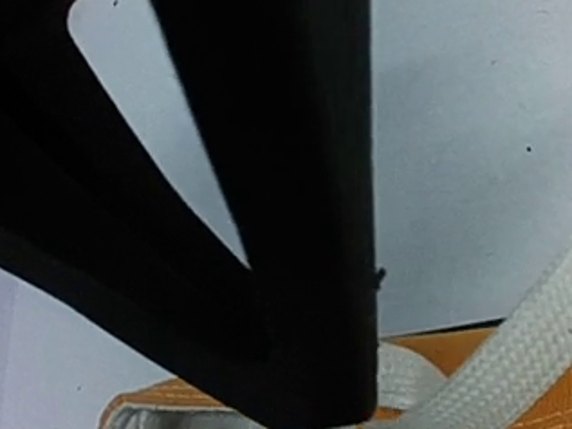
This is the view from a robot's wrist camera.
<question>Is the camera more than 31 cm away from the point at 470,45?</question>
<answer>Nope</answer>
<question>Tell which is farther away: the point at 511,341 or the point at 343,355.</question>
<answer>The point at 511,341</answer>
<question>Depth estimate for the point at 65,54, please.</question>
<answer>About 7.5 cm</answer>
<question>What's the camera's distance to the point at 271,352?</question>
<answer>About 6.7 cm</answer>
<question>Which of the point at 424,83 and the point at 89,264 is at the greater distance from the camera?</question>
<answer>The point at 424,83</answer>
